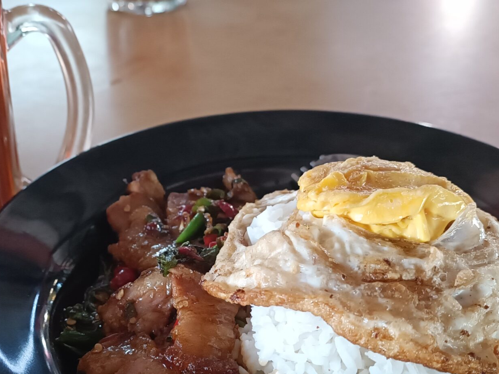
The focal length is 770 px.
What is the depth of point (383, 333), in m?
0.200
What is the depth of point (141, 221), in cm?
28.8
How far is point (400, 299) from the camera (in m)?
0.207
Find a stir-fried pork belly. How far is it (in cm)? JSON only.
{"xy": [201, 329], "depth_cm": 25.1}
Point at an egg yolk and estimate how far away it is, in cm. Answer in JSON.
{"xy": [383, 203], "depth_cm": 21.6}
